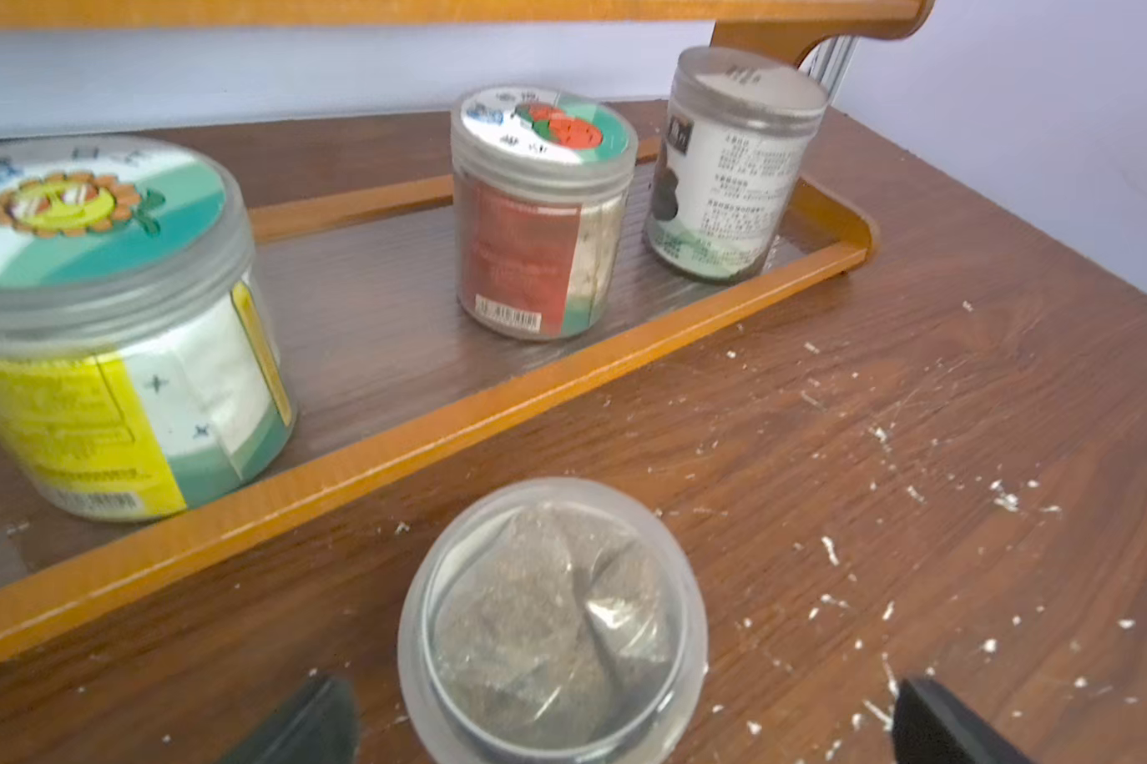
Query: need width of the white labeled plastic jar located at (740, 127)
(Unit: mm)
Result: Approximately 77 millimetres.
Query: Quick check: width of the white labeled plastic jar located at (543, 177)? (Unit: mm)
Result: Approximately 77 millimetres.
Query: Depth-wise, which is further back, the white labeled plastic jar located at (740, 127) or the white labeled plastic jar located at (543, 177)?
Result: The white labeled plastic jar located at (740, 127).
